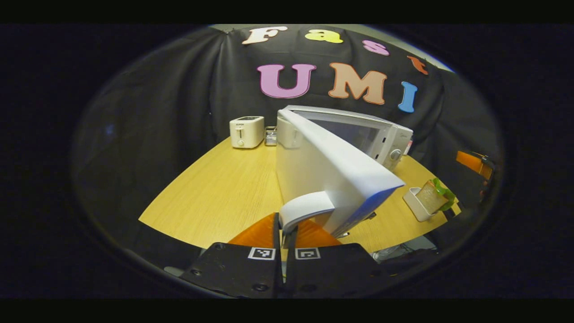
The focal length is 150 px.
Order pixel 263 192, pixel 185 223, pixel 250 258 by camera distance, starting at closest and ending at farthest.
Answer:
pixel 250 258
pixel 185 223
pixel 263 192

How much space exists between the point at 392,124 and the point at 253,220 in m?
0.49

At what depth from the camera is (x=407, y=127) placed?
2.142 feet

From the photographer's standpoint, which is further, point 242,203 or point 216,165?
point 216,165

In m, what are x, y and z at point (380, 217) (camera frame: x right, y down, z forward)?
(0.245, 0.159, 0.294)

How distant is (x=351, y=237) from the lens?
24.9 centimetres

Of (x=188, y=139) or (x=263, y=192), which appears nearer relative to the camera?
(x=263, y=192)

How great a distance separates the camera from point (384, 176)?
83 mm

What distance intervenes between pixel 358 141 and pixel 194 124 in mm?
834

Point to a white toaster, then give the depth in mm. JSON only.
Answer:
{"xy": [246, 131], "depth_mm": 614}

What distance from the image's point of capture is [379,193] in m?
0.07

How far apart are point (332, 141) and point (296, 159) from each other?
0.248 ft

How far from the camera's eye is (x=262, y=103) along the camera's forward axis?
2.447ft

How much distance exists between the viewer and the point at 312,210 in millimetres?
105

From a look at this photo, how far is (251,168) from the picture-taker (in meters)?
0.48

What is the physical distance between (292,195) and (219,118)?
2.589ft

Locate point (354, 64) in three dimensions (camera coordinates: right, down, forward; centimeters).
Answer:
(37.4, -62.8, 53.7)

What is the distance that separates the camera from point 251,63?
0.59 m
